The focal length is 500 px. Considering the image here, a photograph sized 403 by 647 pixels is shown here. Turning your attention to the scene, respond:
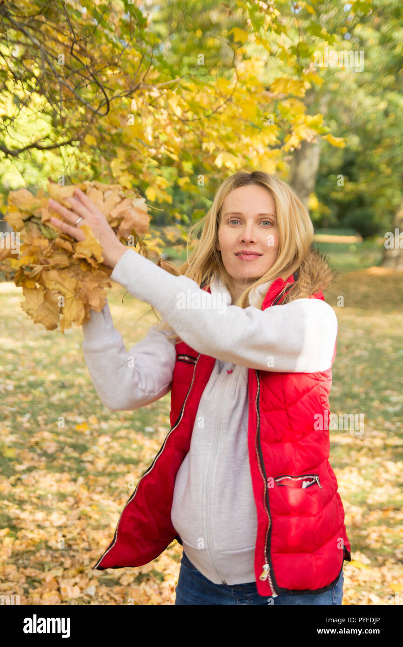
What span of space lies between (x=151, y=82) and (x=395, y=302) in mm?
13045

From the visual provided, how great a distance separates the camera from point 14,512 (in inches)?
157

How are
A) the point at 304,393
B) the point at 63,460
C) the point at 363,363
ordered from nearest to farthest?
1. the point at 304,393
2. the point at 63,460
3. the point at 363,363

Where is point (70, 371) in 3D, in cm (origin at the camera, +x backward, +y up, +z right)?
(-766, -73, -202)

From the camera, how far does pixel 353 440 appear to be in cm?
588

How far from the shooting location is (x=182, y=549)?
394cm

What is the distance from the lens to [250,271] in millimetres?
1893

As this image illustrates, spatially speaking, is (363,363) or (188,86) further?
(363,363)

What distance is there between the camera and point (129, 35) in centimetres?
285

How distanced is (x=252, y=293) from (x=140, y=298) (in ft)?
1.94

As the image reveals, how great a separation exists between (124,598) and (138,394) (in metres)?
2.14

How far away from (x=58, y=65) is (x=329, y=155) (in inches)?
972

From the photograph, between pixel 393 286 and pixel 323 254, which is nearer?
pixel 323 254

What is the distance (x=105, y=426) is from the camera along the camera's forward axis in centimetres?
586

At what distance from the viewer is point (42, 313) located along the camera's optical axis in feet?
4.66

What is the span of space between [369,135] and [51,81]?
15.5 metres

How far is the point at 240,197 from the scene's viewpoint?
6.34 feet

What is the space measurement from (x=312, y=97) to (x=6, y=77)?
10.9 m

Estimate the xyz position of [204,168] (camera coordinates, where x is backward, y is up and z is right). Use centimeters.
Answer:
(-375, 116, 3)

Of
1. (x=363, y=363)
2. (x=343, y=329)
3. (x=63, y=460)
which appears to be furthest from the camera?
(x=343, y=329)

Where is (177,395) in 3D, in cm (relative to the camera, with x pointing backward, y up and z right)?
(-190, -28, -9)

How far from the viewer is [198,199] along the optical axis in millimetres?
4523

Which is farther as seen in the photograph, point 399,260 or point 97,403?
point 399,260
